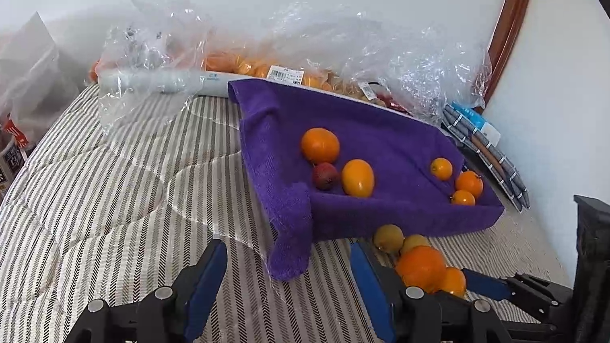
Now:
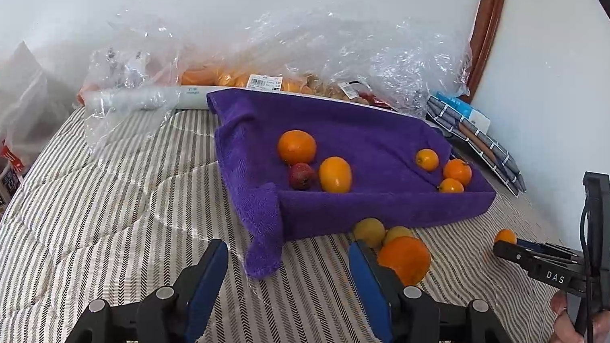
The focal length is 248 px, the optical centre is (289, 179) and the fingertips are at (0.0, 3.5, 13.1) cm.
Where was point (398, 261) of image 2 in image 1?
[416, 271]
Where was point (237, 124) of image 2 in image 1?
[262, 118]
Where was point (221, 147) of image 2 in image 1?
[246, 140]
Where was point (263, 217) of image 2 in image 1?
[294, 218]
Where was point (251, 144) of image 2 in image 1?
[276, 140]
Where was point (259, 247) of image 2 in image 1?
[287, 248]
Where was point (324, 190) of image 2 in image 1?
[348, 193]
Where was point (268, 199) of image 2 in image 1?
[300, 200]
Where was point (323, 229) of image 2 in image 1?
[346, 232]
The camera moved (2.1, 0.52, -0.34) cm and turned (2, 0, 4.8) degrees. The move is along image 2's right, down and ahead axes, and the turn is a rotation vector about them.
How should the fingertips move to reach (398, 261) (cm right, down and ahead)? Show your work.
Same point in image 1: (416, 271)
Lens distortion: too large to triangulate
Estimated depth ≈ 14.7 cm
Right of the camera ≈ 7.2 cm
Down from the camera ≈ 5.5 cm
Offset = (right, down, depth) − fingertips = (7.2, 5.5, 14.7) − (0.0, 3.5, 13.1) = (7.2, 2.0, 1.6) cm
Between the fingers? no
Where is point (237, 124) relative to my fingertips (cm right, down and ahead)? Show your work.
Same point in image 1: (262, 118)
Lens distortion: small
Corrected for the turn = (262, 118) rotated by (-2, 0, -4.8) degrees = (258, 130)
Parallax in x = 258 − 237 = 21 px
Pixels from centre = 258 − 289 = -31 px
Depth = (focal length × move right − pixels from centre × move ahead) ÷ parallax = (248 × 2.1 − (-31) × (-0.34)) ÷ 21 = (520.8 − 10.54) ÷ 21 = 510.26 ÷ 21 = 24.3 cm
Right of the camera ≈ -5.3 cm
Down from the camera ≈ -5.5 cm
Offset = (right, down, depth) − fingertips = (-5.3, -5.5, 24.3) − (0.0, 3.5, 13.1) = (-5.3, -9.0, 11.2) cm
Between the fingers? no
